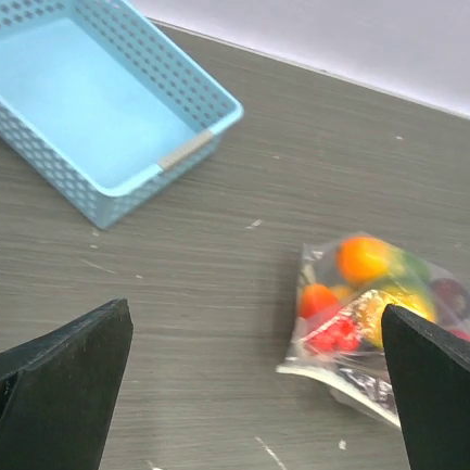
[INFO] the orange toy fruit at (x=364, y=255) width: 6 centimetres
